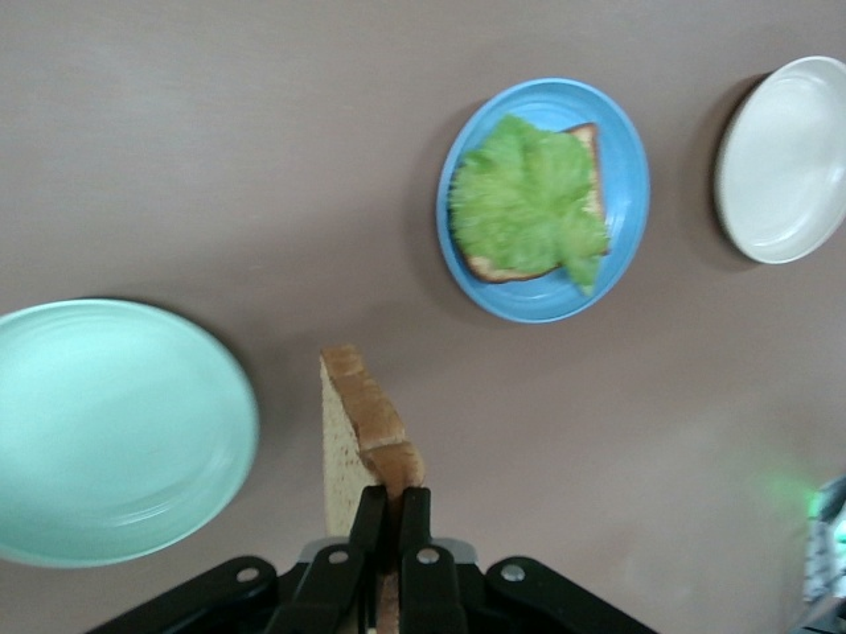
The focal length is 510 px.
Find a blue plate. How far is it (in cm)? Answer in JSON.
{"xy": [553, 105], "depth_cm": 42.0}
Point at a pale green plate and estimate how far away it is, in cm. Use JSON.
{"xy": [130, 415], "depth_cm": 37.1}
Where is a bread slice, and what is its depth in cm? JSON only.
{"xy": [480, 264], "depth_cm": 41.9}
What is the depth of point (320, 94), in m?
0.363
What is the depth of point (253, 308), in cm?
38.6
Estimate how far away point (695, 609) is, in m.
0.702
